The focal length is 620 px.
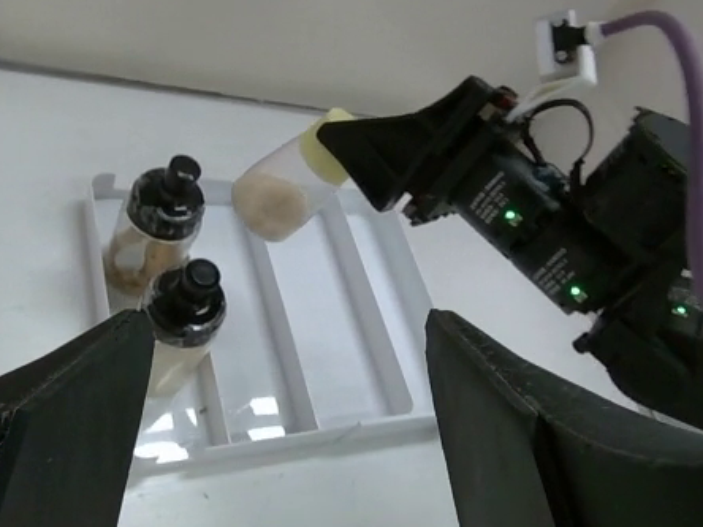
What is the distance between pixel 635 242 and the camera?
33.8cm

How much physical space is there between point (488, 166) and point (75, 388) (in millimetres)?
317

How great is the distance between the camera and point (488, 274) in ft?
2.604

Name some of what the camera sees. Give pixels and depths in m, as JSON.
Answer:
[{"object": "cream-capped bottle", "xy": [271, 198], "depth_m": 0.451}]

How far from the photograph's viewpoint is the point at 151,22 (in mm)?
635

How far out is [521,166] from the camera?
0.379m

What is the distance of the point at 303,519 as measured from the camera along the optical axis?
499 mm

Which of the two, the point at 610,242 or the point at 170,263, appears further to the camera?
the point at 170,263

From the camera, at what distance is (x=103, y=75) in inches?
25.99

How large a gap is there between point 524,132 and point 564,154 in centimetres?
63.9

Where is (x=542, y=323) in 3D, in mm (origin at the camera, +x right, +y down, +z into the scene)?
(238, 75, 793)

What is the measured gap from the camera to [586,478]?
2.56 inches

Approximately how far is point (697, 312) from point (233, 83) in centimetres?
57.3

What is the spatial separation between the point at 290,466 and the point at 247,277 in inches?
7.19

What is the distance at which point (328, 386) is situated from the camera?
578mm

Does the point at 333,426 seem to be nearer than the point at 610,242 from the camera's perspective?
No

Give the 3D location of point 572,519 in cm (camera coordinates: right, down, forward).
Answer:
(2.4, 2.8, 6.9)
